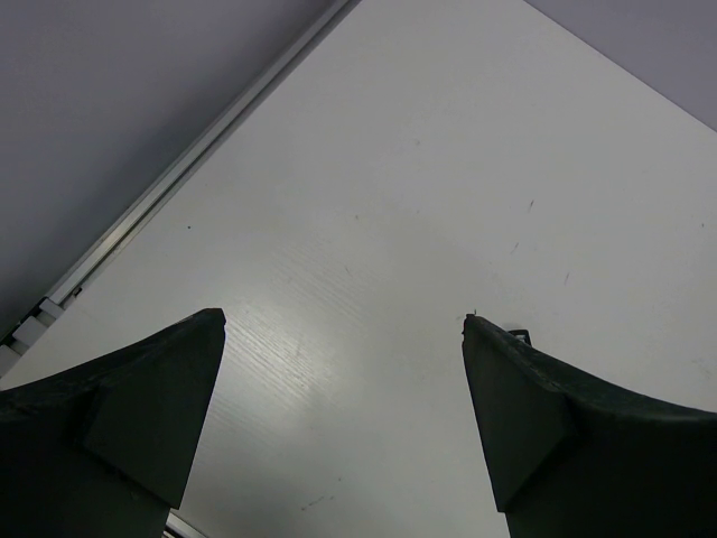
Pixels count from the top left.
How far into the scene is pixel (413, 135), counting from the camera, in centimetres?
47.4 centimetres
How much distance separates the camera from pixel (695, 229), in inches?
20.1 inches
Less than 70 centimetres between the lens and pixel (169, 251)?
yep
